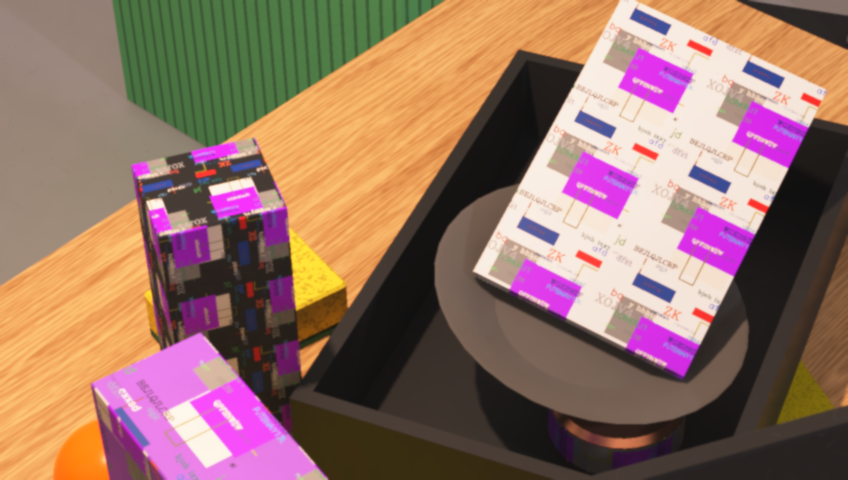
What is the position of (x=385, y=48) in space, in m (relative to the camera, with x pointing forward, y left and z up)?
(1.460, 0.031, 0.154)

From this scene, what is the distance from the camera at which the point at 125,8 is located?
251.8 cm

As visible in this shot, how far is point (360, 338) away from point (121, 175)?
57.14 inches

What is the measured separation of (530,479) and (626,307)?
5.77 inches

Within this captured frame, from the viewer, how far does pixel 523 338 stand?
1.12m

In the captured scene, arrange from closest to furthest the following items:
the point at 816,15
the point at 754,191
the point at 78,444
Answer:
the point at 78,444 → the point at 754,191 → the point at 816,15

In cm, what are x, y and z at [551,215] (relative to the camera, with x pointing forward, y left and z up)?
(113.7, -8.0, 1.5)

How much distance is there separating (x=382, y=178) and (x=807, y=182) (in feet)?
1.01

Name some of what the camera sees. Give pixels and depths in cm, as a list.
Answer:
- book [650,186]: 114.1 cm

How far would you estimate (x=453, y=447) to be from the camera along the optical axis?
3.399ft

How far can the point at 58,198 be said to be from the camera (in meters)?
2.48

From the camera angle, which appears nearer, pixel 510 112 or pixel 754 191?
pixel 754 191

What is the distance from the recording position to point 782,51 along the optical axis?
4.753 feet

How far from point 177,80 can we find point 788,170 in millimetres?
1385

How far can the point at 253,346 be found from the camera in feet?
3.45

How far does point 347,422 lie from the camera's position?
1059 mm

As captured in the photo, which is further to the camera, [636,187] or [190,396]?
[636,187]

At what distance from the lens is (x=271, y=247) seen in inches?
39.73
